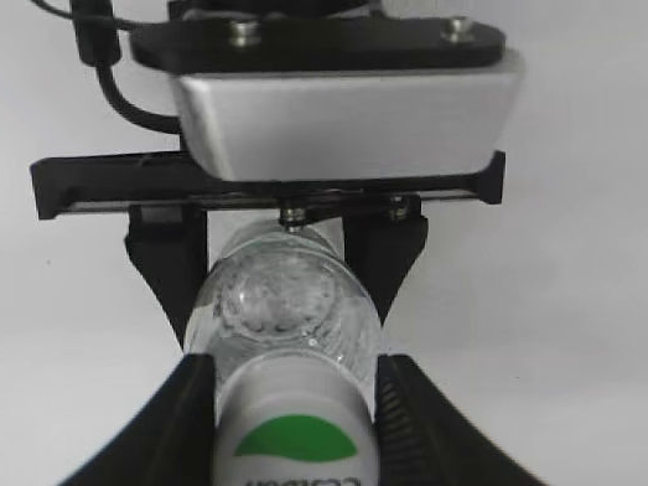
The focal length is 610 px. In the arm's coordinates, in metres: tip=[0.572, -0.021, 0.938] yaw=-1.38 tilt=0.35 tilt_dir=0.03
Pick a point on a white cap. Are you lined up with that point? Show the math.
White cap: pixel (296, 477)
Spot straight below the gripper: (298, 402)
Error right in the picture: about -0.002 m
Error up in the picture: about -0.008 m
Picture right, in the arm's axes = (cos(yaw), sin(yaw)) = (cos(-1.38), sin(-1.38)) = (0.190, -0.982)
Picture up, in the arm's axes = (-sin(yaw), cos(yaw)) = (0.982, 0.190)
Move = error right * picture right + error up * picture up = -0.002 * (0.190, -0.982) + (-0.008) * (0.982, 0.190) = (-0.008, 0.000) m
Target = tip + move = (0.572, -0.021) + (-0.008, 0.000) = (0.564, -0.021) m
Length of the move = sqrt((-0.008)^2 + 0.000^2) = 0.008 m
Lined up (within 0.02 m)? 0.008 < 0.02, so yes
